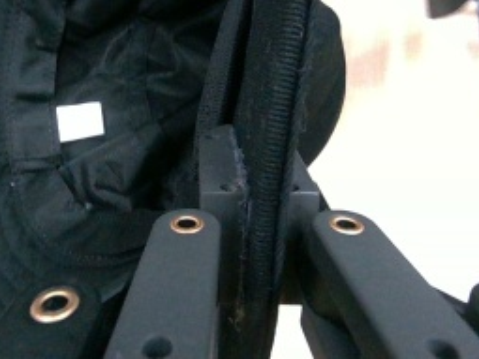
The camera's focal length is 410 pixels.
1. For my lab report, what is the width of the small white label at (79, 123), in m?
To fit around the small white label at (79, 123), the fingers should spread 0.027 meters.
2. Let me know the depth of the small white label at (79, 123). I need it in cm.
The range from the camera to the small white label at (79, 123) is 26.0 centimeters.
